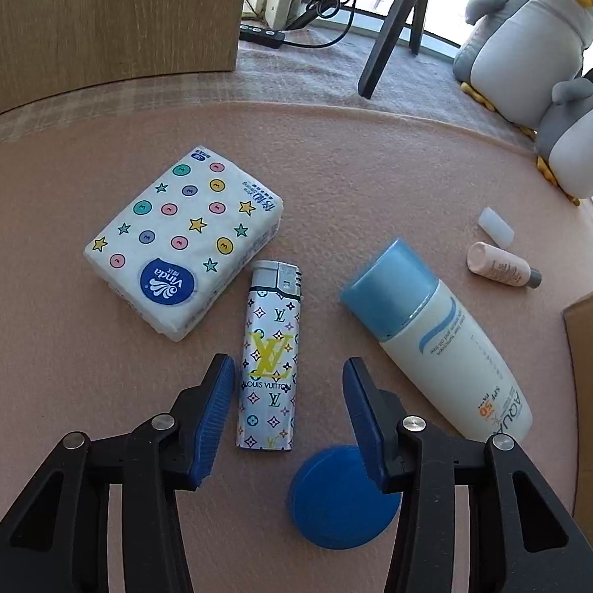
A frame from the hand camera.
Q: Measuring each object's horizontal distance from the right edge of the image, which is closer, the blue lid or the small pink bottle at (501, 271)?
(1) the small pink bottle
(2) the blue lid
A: 1
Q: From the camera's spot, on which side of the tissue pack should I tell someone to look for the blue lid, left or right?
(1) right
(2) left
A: 1
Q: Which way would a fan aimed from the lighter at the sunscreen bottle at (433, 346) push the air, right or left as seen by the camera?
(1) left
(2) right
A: 2
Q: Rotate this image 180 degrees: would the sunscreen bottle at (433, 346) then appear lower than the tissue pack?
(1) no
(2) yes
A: 1
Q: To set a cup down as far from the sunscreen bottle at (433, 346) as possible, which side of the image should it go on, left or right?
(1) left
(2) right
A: 1
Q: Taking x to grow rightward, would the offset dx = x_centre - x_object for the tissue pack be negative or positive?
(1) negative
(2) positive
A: 2
